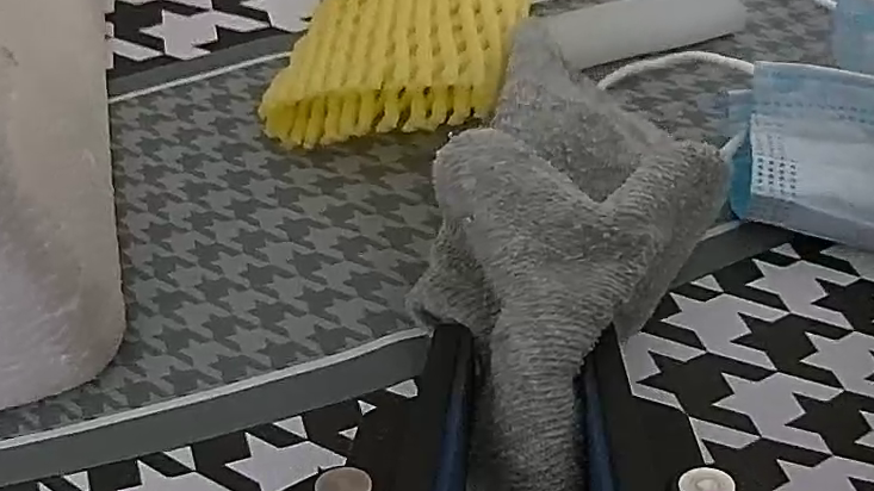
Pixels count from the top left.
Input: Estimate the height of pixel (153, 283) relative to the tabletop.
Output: 0.0 cm
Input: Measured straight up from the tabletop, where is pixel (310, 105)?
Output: 1.7 cm
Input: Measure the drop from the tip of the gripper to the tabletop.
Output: 1.9 cm
